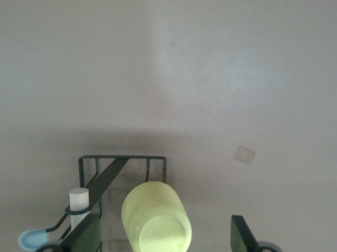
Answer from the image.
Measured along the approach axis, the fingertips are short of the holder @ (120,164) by 142 millimetres.
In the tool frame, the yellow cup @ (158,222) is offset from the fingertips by 10 millimetres left, 20 millimetres down and 36 millimetres forward.
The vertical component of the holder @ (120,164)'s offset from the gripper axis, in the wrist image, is 9 millimetres up.
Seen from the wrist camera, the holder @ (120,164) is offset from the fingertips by 72 millimetres left.
